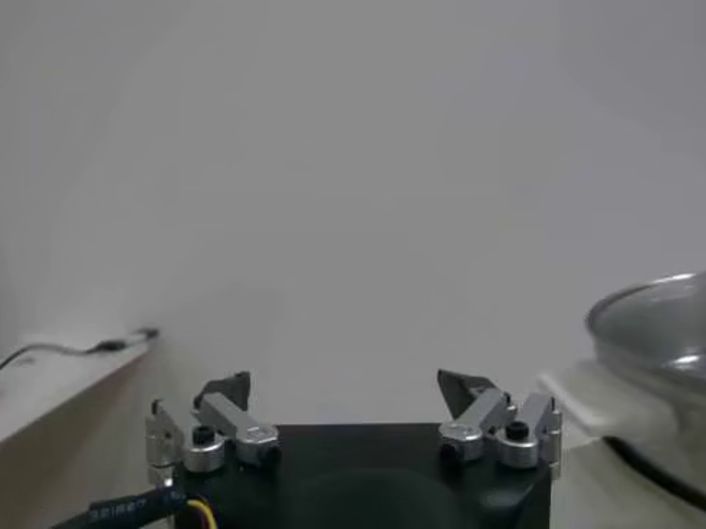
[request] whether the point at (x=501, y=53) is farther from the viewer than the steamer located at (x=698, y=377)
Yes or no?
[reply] Yes.
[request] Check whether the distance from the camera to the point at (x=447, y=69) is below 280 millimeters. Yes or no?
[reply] No.
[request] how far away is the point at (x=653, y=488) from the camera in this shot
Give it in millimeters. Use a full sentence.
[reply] From where the picture was taken, the point at (x=653, y=488) is about 269 millimeters away.
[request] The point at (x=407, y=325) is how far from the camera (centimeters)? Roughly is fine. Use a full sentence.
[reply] The depth of the point at (x=407, y=325) is 65 centimeters.
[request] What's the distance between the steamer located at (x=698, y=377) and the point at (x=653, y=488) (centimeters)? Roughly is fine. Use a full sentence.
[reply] Measured point to point, the steamer located at (x=698, y=377) and the point at (x=653, y=488) are 8 centimeters apart.
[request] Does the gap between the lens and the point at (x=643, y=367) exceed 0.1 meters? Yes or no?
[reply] Yes.
